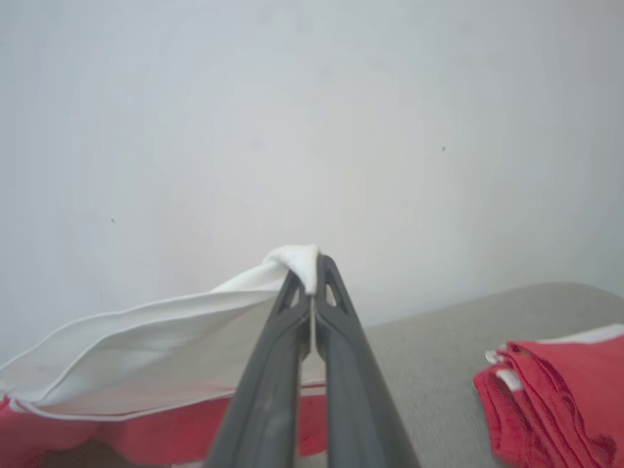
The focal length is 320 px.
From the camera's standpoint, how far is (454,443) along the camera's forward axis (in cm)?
22.9

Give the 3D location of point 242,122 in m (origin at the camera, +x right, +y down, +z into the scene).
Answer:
(-0.118, -0.187, 0.558)

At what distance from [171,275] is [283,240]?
219 mm

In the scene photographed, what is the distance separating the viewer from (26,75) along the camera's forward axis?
55.6 cm

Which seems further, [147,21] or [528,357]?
[147,21]

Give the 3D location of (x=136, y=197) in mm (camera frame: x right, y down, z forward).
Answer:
(-309, -63, 578)

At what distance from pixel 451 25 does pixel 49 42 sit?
2.182 feet

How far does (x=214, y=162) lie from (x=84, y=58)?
0.885 ft

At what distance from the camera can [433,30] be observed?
533 millimetres

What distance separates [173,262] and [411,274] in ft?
1.439

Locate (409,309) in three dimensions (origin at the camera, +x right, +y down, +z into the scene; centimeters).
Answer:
(18.4, 14.2, 58.6)

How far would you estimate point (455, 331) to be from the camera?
15.03 inches

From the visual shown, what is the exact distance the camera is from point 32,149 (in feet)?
1.875

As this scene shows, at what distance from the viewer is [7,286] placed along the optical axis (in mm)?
606

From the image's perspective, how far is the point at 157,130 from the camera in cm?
56.4

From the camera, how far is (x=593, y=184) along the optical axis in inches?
21.45

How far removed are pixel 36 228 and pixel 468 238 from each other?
786 millimetres

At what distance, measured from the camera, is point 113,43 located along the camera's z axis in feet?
1.800

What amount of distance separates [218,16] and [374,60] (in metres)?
0.262

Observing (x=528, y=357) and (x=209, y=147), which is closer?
(x=528, y=357)
